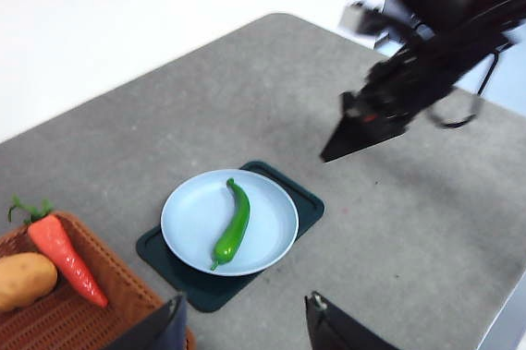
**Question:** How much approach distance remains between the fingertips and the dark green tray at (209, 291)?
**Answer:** 38 cm

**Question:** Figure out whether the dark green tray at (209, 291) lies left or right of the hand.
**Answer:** Left

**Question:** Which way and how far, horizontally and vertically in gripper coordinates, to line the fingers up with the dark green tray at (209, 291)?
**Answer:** Left by 5 cm; down by 21 cm

